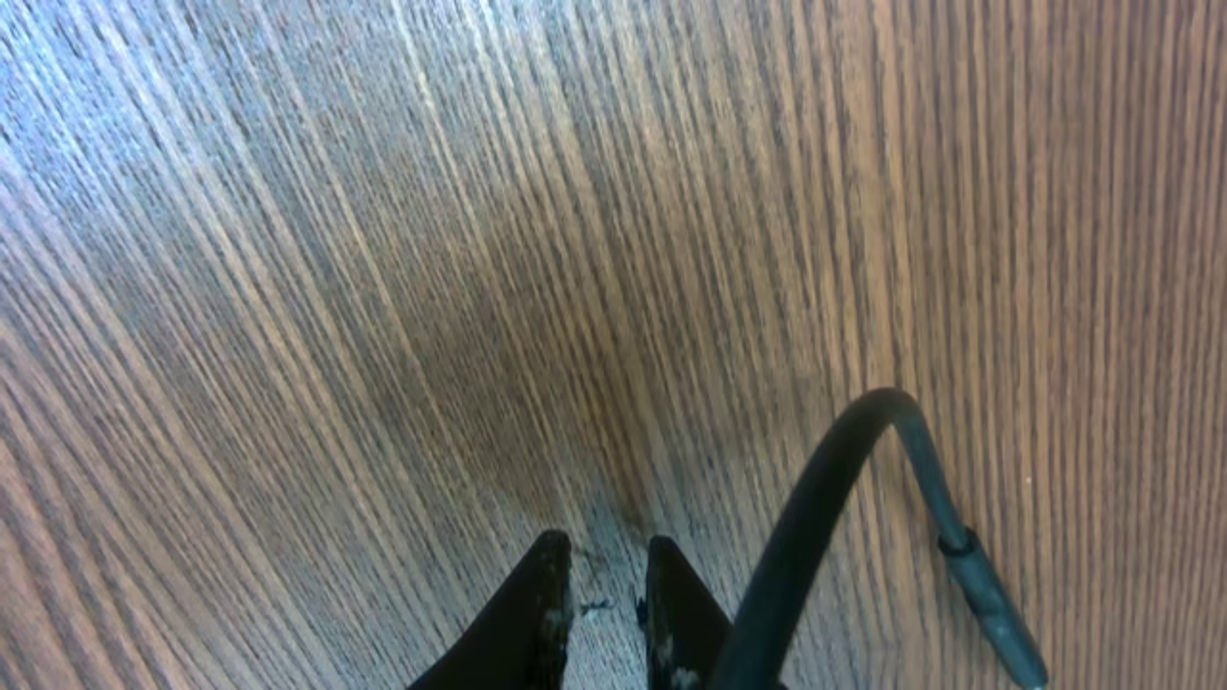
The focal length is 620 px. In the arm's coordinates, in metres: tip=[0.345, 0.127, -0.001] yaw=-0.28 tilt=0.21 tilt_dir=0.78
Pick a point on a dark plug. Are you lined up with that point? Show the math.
Dark plug: pixel (988, 612)
Spot straight below the gripper: (601, 520)
Offset right in the picture ≈ 0.074 m
Offset up in the picture ≈ -0.021 m
Picture right, in the arm's axes = (cos(yaw), sin(yaw)) = (cos(-0.28), sin(-0.28)) = (0.961, -0.276)
Picture up, in the arm's axes = (-sin(yaw), cos(yaw)) = (0.276, 0.961)
Move = offset right × picture right + offset up × picture up = 0.074 × (0.961, -0.276) + (-0.021) × (0.276, 0.961) = (0.065, -0.041) m
Target = tip + move = (0.345, 0.127) + (0.065, -0.041) = (0.410, 0.086) m
Distance to move = √(0.065² + (-0.041)²) = 0.077 m
Lined up (within 0.02 m)? 0.077 ≥ 0.02, so no
